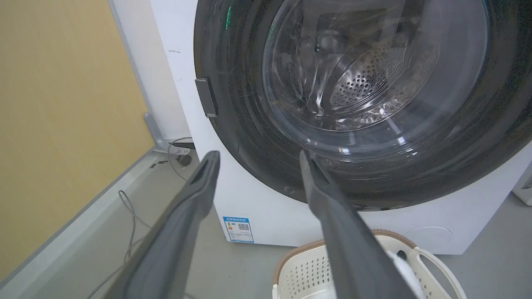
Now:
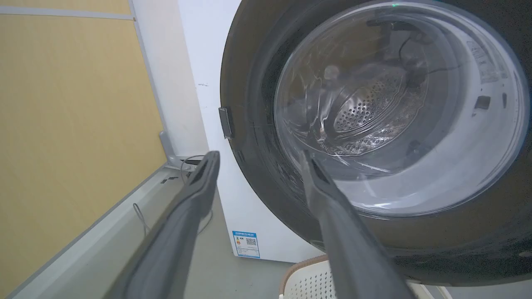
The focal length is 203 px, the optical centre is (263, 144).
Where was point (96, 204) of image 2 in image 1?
[79, 193]
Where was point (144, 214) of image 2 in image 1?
[132, 202]
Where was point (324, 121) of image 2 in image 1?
[320, 96]
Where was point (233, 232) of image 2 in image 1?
[224, 218]
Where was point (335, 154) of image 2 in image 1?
[333, 130]
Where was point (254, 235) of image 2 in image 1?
[246, 220]
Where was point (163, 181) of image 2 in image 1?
[152, 165]
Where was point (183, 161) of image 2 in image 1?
[171, 143]
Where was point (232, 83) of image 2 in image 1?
[208, 46]
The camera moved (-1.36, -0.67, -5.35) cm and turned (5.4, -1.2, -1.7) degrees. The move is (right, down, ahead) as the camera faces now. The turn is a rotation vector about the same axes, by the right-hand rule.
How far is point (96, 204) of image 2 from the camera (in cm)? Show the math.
Match in image 1: (79, 193)
Lens distortion: too large to triangulate
Depth ~ 74.3 cm
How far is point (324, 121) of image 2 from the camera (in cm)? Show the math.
Match in image 1: (320, 96)
Lens distortion: small
With the camera's turn undone = (320, 96) rotated by (-5.4, 1.2, 1.7) degrees = (325, 117)
Disparity in y = 117 - 121 = -4 px, too small to triangulate
Depth ~ 40.6 cm
